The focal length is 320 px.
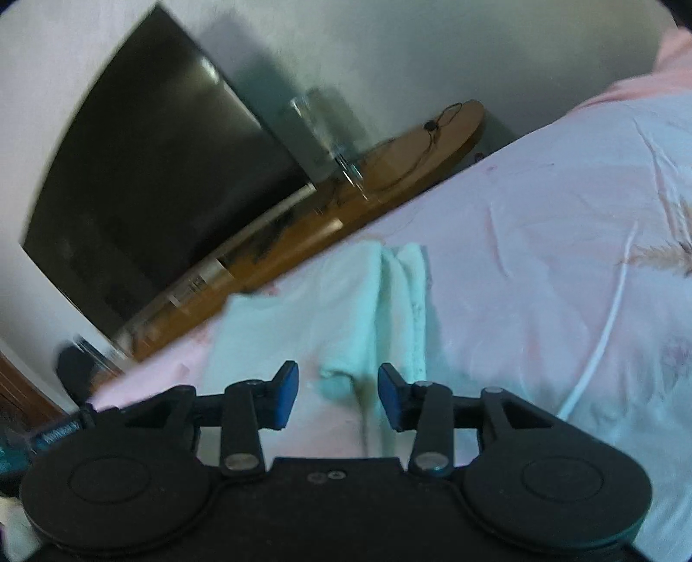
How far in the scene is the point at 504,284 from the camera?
19.8 cm

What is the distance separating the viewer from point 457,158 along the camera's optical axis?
600 mm

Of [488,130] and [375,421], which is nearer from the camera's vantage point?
[375,421]

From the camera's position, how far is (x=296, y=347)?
0.270 metres

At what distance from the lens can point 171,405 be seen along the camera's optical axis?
0.262 feet

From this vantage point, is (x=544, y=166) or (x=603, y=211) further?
(x=544, y=166)

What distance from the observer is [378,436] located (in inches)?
6.13

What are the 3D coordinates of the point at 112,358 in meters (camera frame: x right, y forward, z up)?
(-1.147, 1.341, -0.340)

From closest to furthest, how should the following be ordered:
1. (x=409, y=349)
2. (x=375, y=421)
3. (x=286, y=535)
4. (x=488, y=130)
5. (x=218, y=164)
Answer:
(x=286, y=535), (x=375, y=421), (x=409, y=349), (x=218, y=164), (x=488, y=130)

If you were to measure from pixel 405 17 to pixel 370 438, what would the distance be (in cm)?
100.6

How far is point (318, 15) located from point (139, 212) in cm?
77.8

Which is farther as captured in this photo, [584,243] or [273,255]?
[273,255]

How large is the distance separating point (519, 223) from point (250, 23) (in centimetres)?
95.7

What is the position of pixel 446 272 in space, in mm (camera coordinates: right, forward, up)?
(83, 243, 15)

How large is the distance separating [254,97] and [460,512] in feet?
3.437

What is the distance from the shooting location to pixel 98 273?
0.957 m

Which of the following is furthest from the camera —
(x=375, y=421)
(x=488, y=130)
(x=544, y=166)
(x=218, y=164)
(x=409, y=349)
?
(x=488, y=130)

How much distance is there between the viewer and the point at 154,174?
0.746 meters

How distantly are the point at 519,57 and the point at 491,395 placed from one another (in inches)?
42.29

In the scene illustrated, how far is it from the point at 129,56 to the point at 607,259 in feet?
3.221

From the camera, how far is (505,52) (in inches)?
26.74

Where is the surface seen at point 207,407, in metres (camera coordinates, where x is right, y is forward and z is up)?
(-0.039, 0.088, -0.035)

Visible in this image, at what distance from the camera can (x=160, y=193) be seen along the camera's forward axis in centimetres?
78.3
